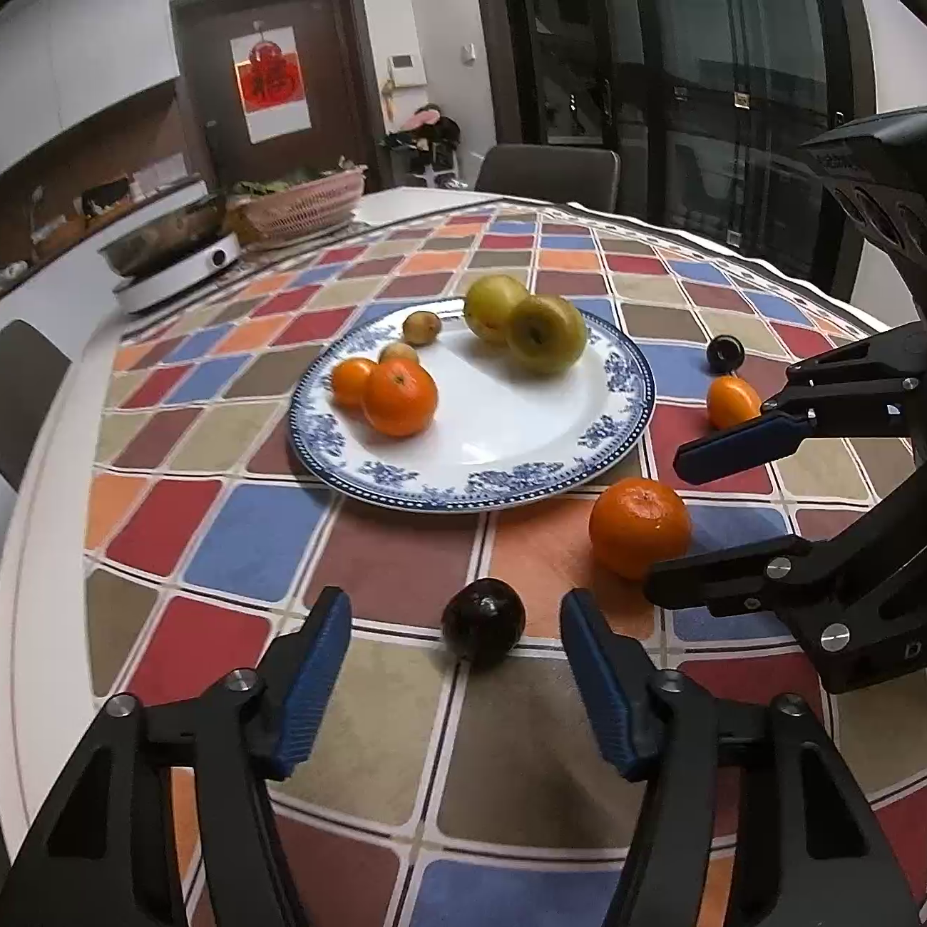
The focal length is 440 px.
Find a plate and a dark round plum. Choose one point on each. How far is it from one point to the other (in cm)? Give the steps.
Plate: pixel (503, 472), depth ≈ 19.7 cm
Dark round plum: pixel (481, 621), depth ≈ 13.6 cm
Offset in the image plane ≈ 5.1 cm
Depth offset = 19.7 − 13.6 = 6.1 cm
Total distance = √(offset in the image plane² + depth offset²) = √(5.1² + 6.1²) = 8.0 cm
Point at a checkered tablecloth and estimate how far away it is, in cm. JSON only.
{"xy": [388, 555], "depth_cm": 18.5}
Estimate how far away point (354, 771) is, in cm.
12.3
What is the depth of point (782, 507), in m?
0.173
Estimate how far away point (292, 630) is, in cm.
16.4
